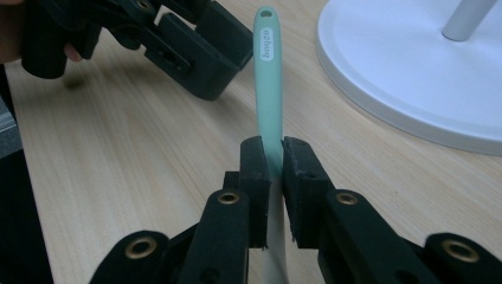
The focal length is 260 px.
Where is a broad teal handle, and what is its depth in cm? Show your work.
Pixel: (266, 46)
Opposite edges: (256, 91), (281, 91)
Size in the image = 281 − 256 = 25 px
True size ≈ 1.1 cm
Depth = focal length × true size ÷ size in the image = 260 × 1.1 ÷ 25 = 11.4 cm
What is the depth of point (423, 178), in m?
0.14
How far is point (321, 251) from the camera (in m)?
0.07
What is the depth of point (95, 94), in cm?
19.8
